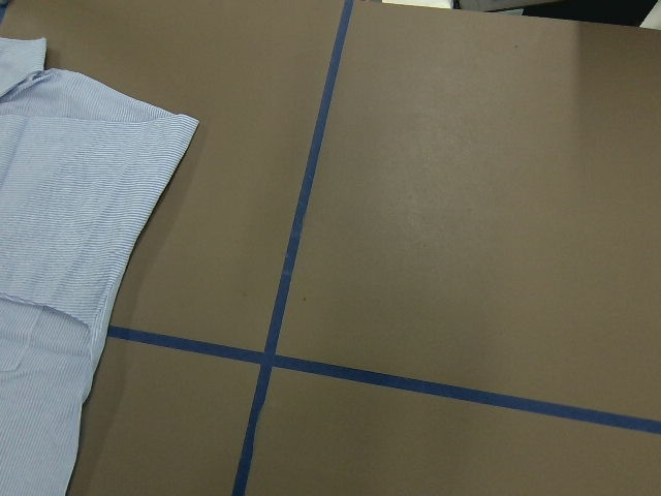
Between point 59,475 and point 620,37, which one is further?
point 620,37

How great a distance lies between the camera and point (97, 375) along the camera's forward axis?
1.355 ft

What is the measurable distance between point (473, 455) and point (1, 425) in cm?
39.2

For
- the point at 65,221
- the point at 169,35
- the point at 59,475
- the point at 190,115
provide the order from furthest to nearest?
the point at 169,35 → the point at 190,115 → the point at 65,221 → the point at 59,475

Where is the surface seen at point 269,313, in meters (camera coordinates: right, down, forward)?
(-0.056, 0.060, 0.423)

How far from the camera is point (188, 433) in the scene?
0.394 metres

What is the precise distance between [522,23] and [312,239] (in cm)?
32.9

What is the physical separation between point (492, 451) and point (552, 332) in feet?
0.363

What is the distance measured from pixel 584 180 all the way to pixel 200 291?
0.371 metres

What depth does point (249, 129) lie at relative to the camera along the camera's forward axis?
0.487 meters

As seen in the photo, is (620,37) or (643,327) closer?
(643,327)

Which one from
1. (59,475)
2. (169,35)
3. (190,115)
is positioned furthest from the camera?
(169,35)

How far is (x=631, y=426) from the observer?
1.237 ft

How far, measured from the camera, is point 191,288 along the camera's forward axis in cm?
43.5

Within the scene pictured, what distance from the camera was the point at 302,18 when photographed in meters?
0.530

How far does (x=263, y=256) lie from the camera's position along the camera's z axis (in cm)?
44.1

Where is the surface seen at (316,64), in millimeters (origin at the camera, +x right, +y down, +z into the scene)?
(-16, -193, 508)

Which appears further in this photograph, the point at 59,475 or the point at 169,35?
the point at 169,35

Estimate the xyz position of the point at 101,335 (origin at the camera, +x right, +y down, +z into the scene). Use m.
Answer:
(-0.200, 0.077, 0.415)

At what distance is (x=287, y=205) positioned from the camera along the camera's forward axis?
1.498 ft

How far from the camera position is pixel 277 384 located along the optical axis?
403 mm

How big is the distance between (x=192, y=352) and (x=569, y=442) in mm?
317

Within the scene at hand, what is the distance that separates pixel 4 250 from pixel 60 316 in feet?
0.308
